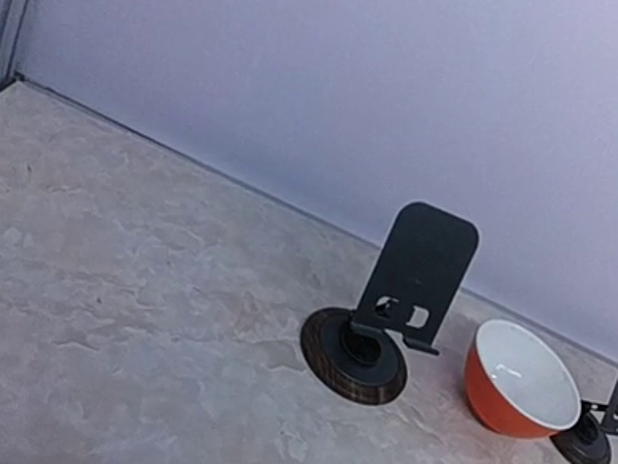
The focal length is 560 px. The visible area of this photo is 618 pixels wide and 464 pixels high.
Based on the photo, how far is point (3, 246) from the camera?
354mm

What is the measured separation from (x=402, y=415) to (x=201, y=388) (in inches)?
6.11

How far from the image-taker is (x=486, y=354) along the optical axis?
0.457 meters

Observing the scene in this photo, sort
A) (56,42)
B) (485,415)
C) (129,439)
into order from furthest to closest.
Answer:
(56,42) → (485,415) → (129,439)

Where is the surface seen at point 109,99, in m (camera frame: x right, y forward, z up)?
(-0.211, 0.558, 0.139)

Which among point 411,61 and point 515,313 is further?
point 515,313

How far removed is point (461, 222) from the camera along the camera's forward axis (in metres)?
0.376

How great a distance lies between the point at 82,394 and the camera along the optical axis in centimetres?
30.1

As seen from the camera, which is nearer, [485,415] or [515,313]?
[485,415]

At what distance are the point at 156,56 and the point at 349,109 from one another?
19.9 cm

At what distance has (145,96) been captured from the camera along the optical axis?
0.553 m

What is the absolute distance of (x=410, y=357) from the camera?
1.505 feet

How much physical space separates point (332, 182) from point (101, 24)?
291 mm

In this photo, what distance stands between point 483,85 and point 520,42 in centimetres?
5.6

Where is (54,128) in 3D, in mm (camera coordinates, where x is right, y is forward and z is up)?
(-233, 476, 96)

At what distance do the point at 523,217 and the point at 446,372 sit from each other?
0.218 m

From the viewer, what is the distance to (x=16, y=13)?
485mm

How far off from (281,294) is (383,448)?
14.7 centimetres

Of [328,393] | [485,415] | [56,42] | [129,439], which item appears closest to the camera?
[129,439]

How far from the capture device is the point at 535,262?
61.6 centimetres

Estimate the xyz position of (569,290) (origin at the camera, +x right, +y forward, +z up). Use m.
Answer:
(0.318, 0.636, -0.070)

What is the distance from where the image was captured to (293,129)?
1.836 ft
